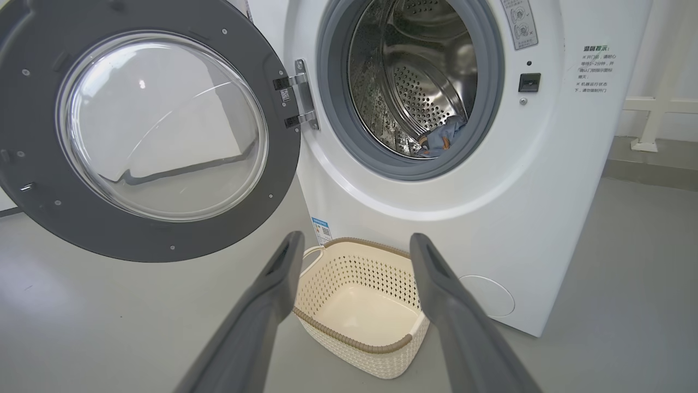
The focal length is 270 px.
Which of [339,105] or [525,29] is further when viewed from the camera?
[339,105]

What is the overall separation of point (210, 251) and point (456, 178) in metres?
0.449

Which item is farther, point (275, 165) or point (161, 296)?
point (161, 296)

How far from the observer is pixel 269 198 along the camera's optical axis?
1.729 feet

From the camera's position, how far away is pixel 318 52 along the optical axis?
1.510ft

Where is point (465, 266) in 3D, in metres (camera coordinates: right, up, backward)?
(0.206, -0.126, -0.467)

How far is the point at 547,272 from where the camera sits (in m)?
0.378

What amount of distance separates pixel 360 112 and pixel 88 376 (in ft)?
2.749

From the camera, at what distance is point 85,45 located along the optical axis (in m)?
0.314

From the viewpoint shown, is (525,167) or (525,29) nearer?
(525,29)

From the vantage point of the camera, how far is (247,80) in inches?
17.33

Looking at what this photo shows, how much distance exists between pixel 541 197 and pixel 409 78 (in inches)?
17.20

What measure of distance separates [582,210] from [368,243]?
0.366 metres

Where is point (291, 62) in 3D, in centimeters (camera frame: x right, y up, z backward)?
(-10.5, 24.6, -50.0)

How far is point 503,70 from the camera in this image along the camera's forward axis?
0.314 m

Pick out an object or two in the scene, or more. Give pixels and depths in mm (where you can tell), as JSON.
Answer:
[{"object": "white rail", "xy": [654, 114]}, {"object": "clothes", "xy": [445, 139]}, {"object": "door", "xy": [32, 207]}, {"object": "basket", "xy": [349, 341], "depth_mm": 379}]

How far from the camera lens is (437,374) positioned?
1.462 feet

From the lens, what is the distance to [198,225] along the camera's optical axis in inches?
18.13
